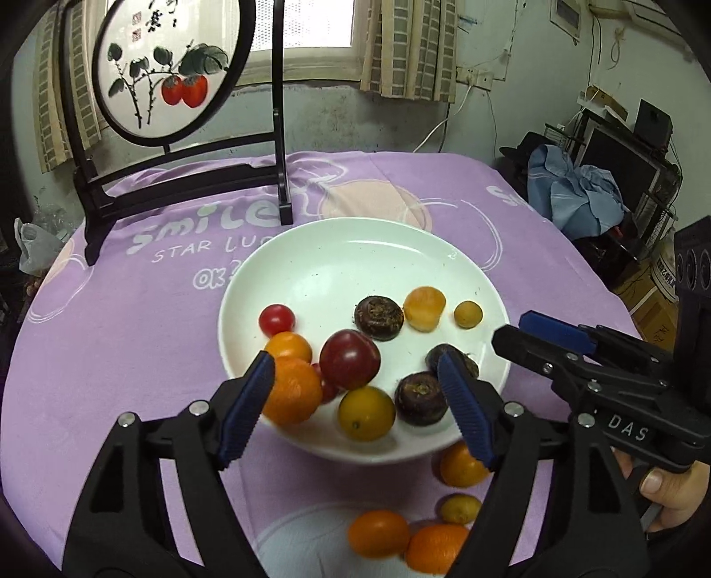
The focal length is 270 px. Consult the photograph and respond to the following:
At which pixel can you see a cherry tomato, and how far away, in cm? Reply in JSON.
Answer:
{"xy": [277, 319], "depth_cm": 21.2}

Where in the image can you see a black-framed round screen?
(171,71)

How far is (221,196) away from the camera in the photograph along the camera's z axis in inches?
15.22

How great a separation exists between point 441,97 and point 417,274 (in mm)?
788

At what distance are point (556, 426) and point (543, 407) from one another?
176 mm

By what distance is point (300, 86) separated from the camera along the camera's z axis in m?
0.757

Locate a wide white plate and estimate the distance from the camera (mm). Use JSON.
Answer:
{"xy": [356, 258], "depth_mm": 300}

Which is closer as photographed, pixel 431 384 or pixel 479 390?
pixel 479 390

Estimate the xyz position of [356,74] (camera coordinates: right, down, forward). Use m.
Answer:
(0.005, -0.722, 0.750)

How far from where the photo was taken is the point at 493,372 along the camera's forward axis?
0.194m

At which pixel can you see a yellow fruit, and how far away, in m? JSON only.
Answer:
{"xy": [367, 414], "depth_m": 0.152}

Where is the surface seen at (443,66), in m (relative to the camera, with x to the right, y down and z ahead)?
(0.289, -0.703, 0.652)

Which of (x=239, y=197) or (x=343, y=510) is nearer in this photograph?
(x=343, y=510)

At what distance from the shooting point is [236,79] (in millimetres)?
228

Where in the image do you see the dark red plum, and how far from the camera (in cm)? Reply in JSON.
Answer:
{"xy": [350, 359], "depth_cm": 15.8}

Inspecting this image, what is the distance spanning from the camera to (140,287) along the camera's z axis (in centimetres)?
25.1

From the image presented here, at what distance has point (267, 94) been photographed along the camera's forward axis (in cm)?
74.7

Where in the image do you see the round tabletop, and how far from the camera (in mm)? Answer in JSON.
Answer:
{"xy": [133, 356], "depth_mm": 195}

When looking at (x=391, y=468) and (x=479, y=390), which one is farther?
(x=391, y=468)

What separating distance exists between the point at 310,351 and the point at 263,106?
927 millimetres

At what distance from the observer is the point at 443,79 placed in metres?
0.687

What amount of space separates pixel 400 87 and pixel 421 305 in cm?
73.6

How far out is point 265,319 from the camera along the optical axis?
212 mm
